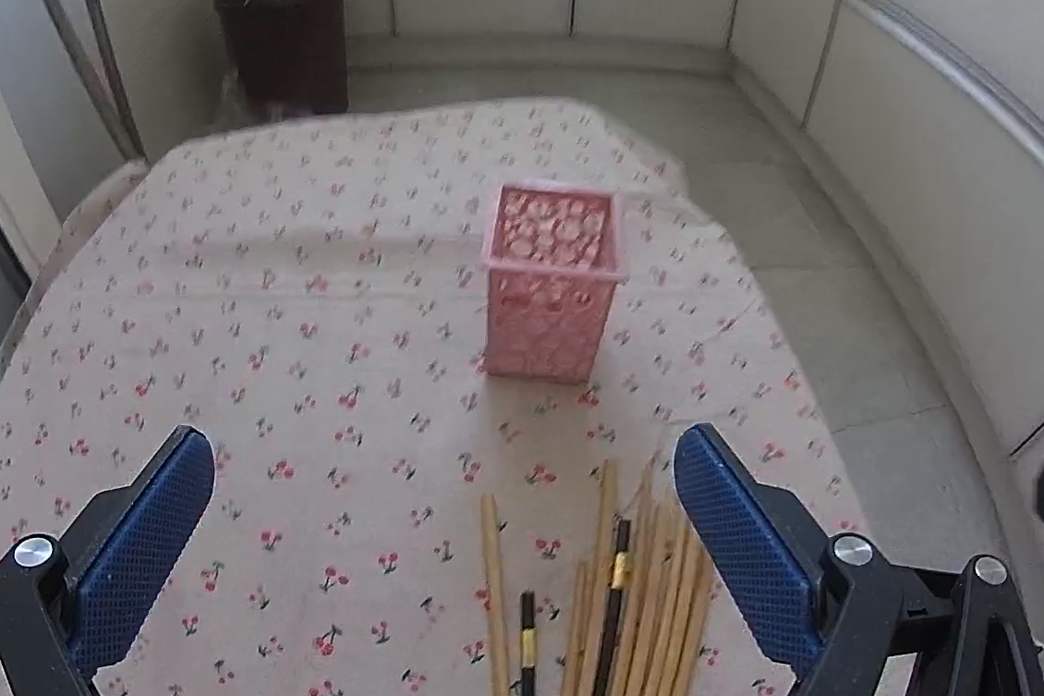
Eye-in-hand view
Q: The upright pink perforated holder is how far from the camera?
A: 11.8 in
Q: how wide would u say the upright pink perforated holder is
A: 2.7 in
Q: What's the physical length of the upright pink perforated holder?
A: 4.7 in
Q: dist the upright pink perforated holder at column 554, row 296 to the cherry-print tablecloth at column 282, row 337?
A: 7.7 in
